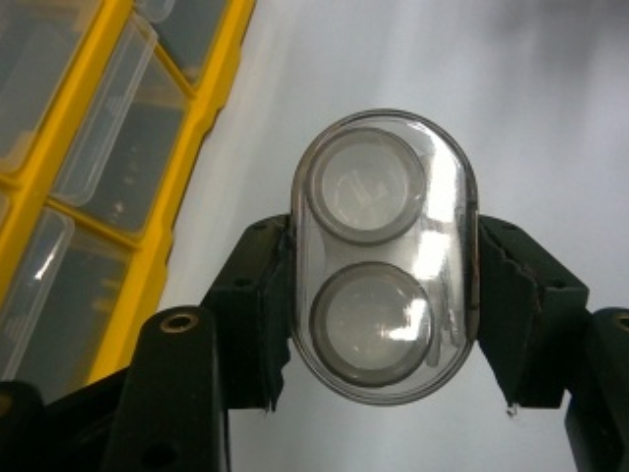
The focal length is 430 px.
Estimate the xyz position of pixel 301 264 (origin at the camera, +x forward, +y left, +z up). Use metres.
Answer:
(0.086, 0.002, -0.006)

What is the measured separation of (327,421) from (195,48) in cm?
27.4

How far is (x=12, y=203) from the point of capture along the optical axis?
0.203 meters

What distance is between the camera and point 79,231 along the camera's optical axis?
24.4 centimetres

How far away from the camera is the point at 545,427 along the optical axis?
23.3 centimetres

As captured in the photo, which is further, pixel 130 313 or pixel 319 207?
pixel 130 313

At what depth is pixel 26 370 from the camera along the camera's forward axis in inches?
8.88

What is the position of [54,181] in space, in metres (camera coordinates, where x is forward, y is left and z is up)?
(0.219, 0.129, 0.027)

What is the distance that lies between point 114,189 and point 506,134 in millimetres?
262

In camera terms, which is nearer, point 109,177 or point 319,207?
point 319,207

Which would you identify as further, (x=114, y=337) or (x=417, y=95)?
(x=417, y=95)

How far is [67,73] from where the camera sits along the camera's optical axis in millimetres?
225

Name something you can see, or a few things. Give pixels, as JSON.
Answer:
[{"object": "clear case", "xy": [382, 254]}]

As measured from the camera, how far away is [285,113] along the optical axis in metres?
0.338

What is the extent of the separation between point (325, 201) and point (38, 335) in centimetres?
21.4

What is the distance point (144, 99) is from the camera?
27.8 cm

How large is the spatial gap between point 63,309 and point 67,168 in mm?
79

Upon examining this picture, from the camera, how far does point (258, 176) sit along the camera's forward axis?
32.4cm
